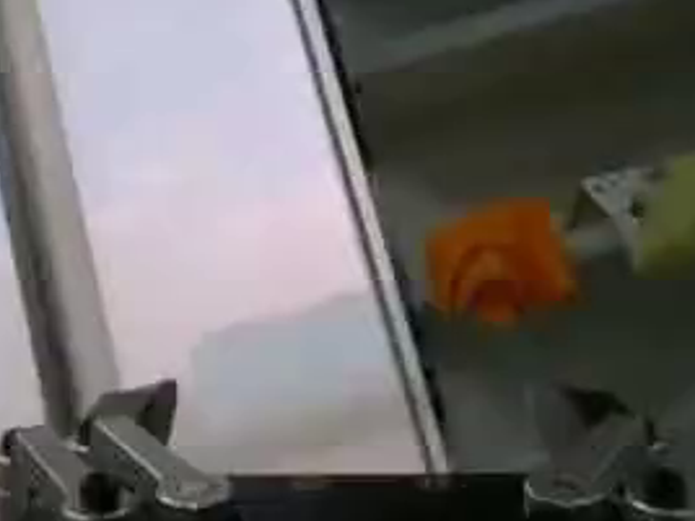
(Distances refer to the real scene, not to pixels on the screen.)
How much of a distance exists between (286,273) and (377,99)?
19.38 inches

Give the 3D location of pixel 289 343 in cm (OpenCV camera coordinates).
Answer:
(-12.0, 16.4, 174.3)

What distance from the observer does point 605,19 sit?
130.9 centimetres

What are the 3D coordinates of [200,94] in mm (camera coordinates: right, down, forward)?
(-319, -360, 1821)

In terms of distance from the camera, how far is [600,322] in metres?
1.53

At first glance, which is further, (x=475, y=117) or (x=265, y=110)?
(x=265, y=110)

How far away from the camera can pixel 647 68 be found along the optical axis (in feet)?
5.25

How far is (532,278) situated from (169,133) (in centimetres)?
95.9

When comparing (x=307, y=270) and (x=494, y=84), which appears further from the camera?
(x=307, y=270)

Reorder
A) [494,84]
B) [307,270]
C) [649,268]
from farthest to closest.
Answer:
[307,270] > [494,84] > [649,268]

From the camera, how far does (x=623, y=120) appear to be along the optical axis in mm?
1598

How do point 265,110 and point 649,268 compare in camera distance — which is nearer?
point 649,268

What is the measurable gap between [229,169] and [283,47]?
0.959ft

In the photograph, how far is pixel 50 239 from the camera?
71.15 inches

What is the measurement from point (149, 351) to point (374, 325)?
47.0 cm

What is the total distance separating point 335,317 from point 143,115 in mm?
605

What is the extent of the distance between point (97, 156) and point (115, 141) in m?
0.05

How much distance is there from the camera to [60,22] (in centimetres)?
185.3

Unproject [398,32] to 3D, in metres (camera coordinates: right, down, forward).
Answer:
(0.095, -0.436, 1.611)

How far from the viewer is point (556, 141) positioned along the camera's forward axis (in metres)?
1.59

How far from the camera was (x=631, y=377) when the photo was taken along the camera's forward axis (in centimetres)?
152.4

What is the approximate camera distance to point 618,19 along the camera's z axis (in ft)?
4.34

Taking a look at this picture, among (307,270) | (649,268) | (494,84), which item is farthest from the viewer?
(307,270)
